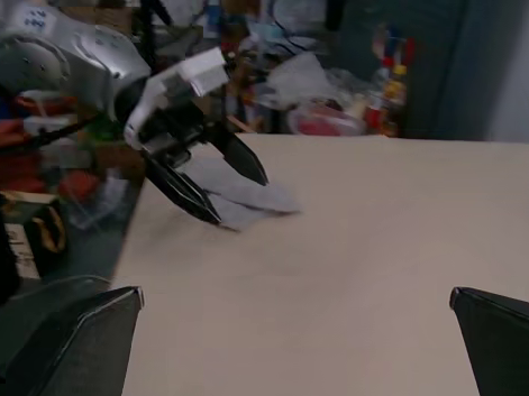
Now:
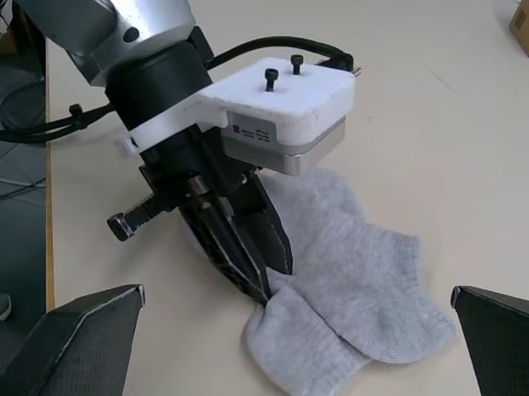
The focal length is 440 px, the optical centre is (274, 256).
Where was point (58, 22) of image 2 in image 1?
moved
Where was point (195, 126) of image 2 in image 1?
moved
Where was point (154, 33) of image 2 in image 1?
moved
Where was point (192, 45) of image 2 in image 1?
moved
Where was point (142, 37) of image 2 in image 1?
moved
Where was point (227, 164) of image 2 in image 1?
moved
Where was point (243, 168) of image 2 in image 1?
moved
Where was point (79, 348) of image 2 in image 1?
on the gripper
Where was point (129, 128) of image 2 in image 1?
moved
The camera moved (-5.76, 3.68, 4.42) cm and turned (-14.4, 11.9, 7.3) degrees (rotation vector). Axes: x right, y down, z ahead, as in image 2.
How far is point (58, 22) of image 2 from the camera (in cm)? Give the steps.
In image 1: it moved, so can't triangulate
Depth ≈ 18.0 cm
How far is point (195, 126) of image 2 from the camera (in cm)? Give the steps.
In image 1: it moved, so can't triangulate
Depth ≈ 19.9 cm
